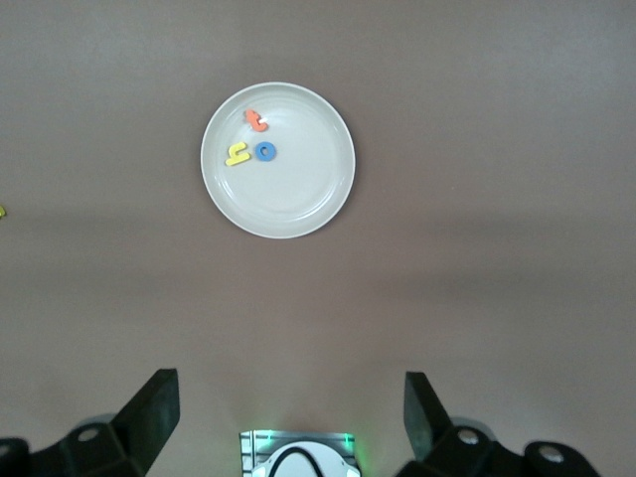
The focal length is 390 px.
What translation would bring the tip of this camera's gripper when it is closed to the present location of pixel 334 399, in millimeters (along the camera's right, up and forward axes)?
(34, -205, 470)

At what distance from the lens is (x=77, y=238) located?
554mm

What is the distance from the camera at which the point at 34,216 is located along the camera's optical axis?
544 mm

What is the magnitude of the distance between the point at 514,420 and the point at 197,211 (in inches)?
24.28

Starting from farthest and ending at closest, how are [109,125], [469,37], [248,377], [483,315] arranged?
[248,377], [483,315], [109,125], [469,37]

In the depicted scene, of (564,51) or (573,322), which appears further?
(573,322)

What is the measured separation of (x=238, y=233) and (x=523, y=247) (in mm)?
408

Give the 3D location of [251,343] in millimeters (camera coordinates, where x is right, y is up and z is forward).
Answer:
(-108, -162, 603)

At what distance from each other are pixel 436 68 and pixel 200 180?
34.2cm

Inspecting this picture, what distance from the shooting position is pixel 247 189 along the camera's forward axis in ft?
1.724

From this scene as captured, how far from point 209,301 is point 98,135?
27.5cm

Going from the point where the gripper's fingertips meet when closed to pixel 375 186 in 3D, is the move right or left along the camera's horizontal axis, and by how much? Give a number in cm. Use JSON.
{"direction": "right", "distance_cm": 8.5}

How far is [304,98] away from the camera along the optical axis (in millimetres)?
481

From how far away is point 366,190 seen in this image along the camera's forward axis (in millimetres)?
528

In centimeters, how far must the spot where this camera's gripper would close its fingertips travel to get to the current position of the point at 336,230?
39.0

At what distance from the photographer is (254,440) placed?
0.662 metres

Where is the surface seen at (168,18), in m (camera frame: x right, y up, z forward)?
(-0.186, 0.272, 0.466)

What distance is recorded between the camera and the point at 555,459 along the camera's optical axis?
0.093 meters

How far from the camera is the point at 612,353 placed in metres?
0.601

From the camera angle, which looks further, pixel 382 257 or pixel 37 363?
pixel 37 363

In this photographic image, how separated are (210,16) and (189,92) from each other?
94 millimetres

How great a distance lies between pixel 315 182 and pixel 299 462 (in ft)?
1.461

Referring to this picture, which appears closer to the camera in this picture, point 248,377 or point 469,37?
point 469,37

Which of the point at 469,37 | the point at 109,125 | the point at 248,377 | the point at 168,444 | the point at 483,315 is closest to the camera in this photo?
the point at 469,37

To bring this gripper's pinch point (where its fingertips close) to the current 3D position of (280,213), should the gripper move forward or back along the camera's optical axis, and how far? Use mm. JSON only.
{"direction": "forward", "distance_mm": 371}

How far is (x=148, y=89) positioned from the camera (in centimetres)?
49.2

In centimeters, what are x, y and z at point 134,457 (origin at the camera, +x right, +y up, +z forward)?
(-5.6, -6.5, 11.4)
